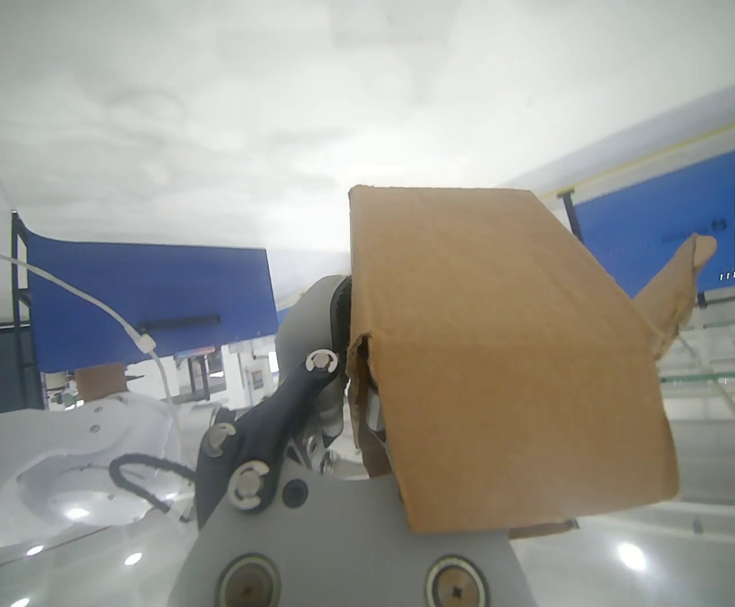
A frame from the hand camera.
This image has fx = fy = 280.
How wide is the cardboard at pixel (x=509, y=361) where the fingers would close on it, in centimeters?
Approximately 8.1 cm
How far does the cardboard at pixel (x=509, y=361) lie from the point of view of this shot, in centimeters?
Approximately 6.6 cm
